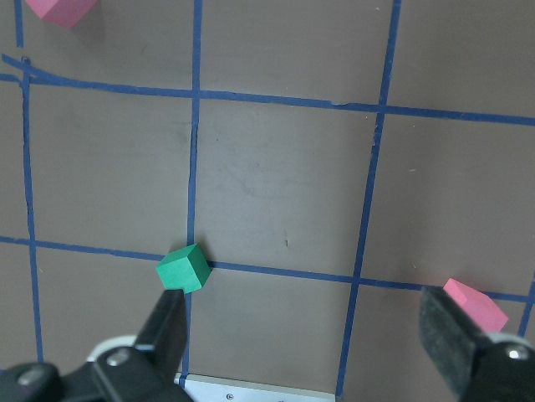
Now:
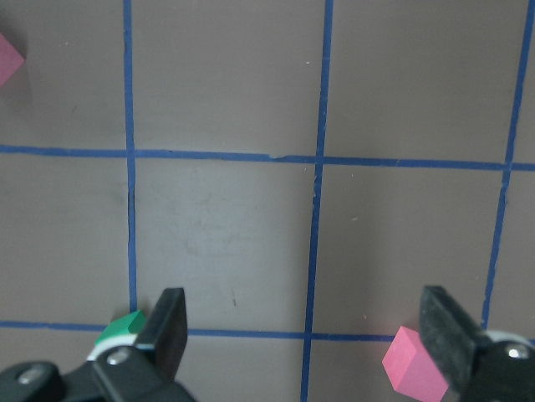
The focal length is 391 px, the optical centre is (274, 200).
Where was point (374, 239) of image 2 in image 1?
[430, 191]
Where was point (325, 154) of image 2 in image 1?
[388, 103]
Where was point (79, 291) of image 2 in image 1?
[142, 224]
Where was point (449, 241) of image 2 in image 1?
[506, 198]
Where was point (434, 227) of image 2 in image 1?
[492, 182]
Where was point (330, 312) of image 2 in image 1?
[379, 260]
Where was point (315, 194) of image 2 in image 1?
[374, 143]
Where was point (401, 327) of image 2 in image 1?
[450, 279]
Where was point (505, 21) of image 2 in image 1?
out of view
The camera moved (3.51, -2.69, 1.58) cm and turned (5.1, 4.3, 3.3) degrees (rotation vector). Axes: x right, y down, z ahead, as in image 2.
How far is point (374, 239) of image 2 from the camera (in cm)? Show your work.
Same point in image 1: (430, 191)
Lens distortion: small
Without the rotation = (430, 191) rotated by (-5.1, -4.3, -3.3) degrees = (397, 218)
Parallax in x = 397 − 374 = 23 px
Pixels from centre = 397 − 274 = 123 px
Depth = (focal length × move right − pixels from centre × move ahead) ÷ parallax = (391 × 3.51 − 123 × 1.58) ÷ 23 = (1372.41 − 194.34) ÷ 23 = 1178.07 ÷ 23 = 51.2 cm
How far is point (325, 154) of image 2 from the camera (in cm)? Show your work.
Same point in image 1: (388, 103)
Lens distortion: small
Without the rotation = (388, 103) rotated by (-5.1, -4.3, -3.3) degrees = (350, 135)
Parallax in x = 350 − 325 = 25 px
Pixels from centre = 350 − 274 = 76 px
Depth = (focal length × move right − pixels from centre × move ahead) ÷ parallax = (391 × 3.51 − 76 × 1.58) ÷ 25 = (1372.41 − 120.08) ÷ 25 = 1252.33 ÷ 25 = 50.1 cm
